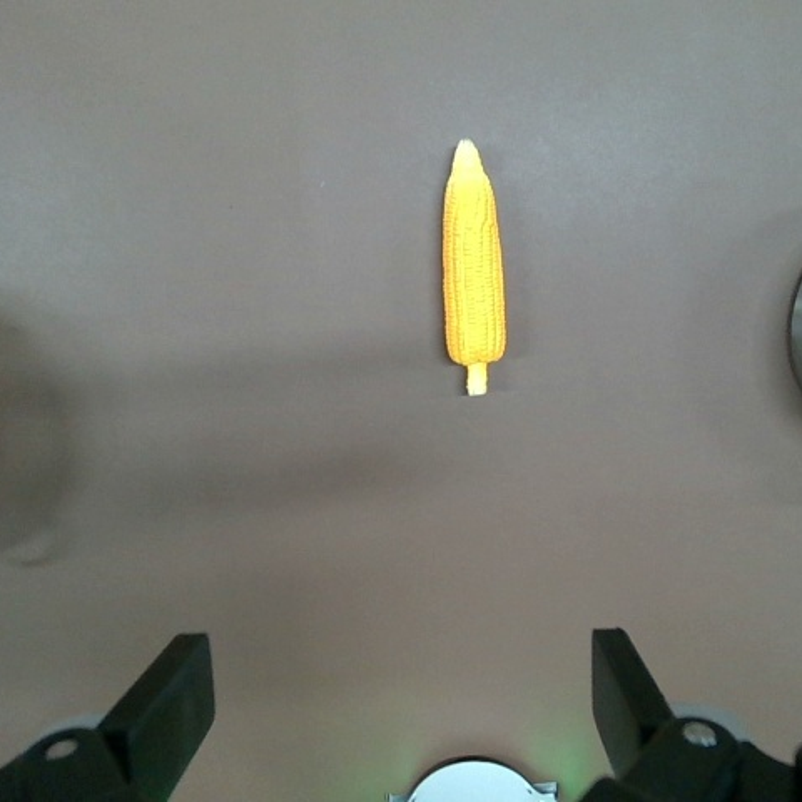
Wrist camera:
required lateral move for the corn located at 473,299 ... right
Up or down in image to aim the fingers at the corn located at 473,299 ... up
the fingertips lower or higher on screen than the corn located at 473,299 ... lower
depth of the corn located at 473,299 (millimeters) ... 518
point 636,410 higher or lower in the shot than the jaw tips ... higher
